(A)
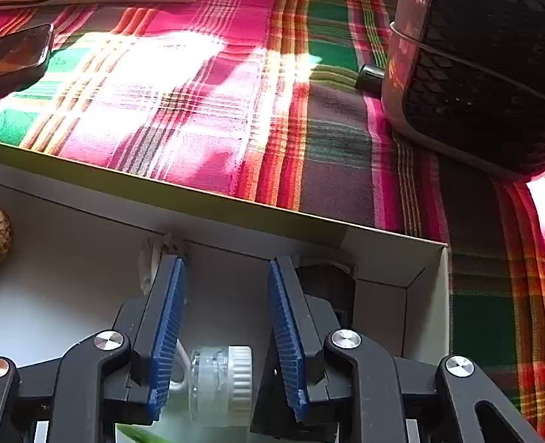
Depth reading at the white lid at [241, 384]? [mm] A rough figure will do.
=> 106
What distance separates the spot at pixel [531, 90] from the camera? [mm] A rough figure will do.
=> 142
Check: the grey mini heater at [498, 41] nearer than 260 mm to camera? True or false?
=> True.
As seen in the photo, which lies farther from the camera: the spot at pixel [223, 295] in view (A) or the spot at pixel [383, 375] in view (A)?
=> spot at pixel [223, 295] in view (A)
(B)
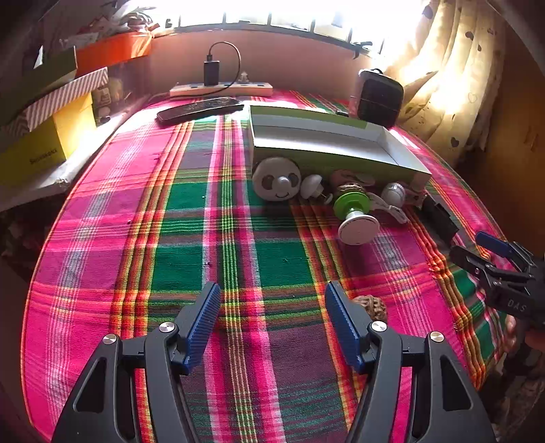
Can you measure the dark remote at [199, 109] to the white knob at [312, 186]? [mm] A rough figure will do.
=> 278
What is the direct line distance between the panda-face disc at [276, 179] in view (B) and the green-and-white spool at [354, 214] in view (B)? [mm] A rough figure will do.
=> 71
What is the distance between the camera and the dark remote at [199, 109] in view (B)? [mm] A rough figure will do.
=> 314
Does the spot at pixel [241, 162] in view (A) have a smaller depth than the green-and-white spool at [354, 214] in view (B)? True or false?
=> False.
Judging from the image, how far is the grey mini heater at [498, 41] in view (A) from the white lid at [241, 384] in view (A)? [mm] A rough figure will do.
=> 169
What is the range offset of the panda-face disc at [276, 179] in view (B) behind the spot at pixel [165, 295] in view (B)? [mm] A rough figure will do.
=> 54
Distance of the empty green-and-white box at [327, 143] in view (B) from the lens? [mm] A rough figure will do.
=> 284
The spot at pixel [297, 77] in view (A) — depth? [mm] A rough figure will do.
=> 233
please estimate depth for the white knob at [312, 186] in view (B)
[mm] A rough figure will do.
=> 180
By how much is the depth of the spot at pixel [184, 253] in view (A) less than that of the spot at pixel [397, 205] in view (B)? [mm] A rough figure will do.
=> 45
